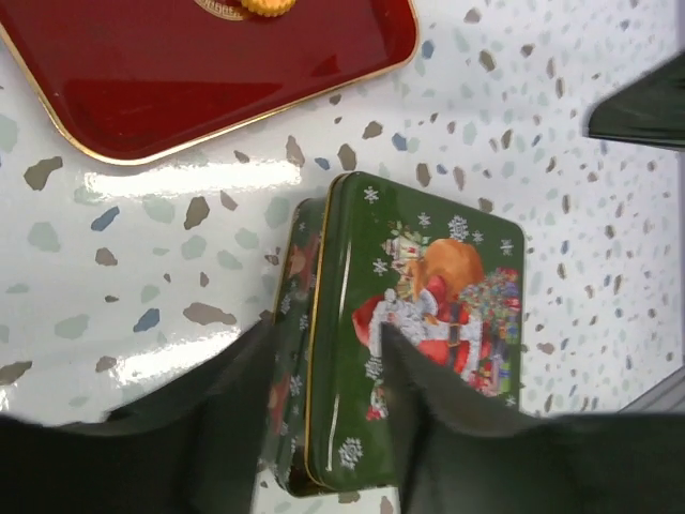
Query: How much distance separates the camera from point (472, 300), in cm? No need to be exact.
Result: 27
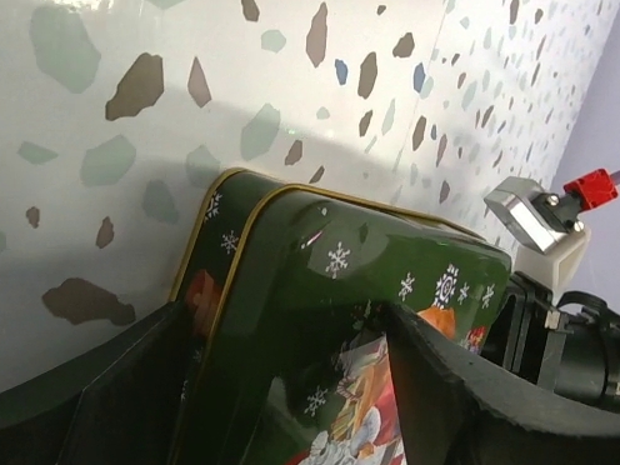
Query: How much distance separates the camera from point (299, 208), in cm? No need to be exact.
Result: 13
